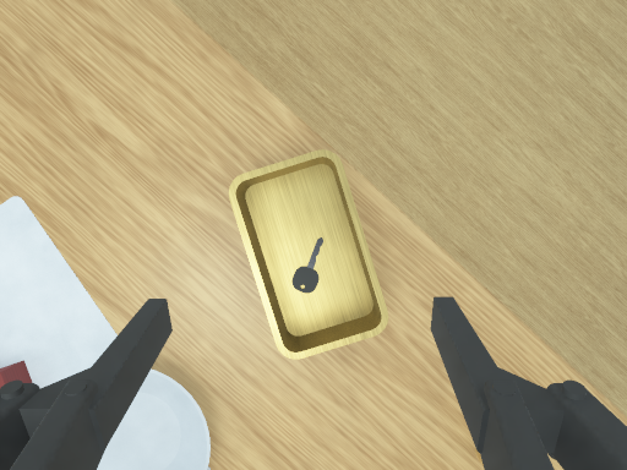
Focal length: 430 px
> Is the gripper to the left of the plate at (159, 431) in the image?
No.
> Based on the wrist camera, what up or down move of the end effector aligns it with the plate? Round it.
Down 0.25 meters.
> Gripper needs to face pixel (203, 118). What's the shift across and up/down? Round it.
Left 0.10 meters; up 0.02 meters.
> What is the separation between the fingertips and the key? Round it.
0.25 meters.
